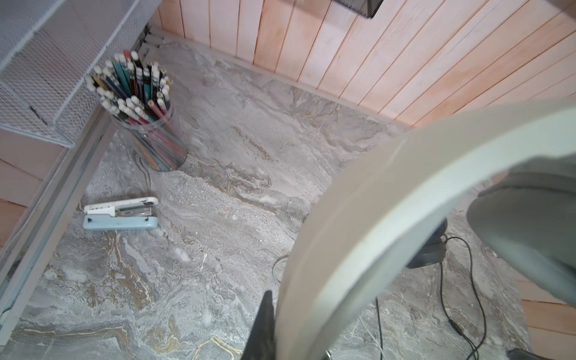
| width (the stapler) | 1.8 inches |
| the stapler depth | 13.6 inches |
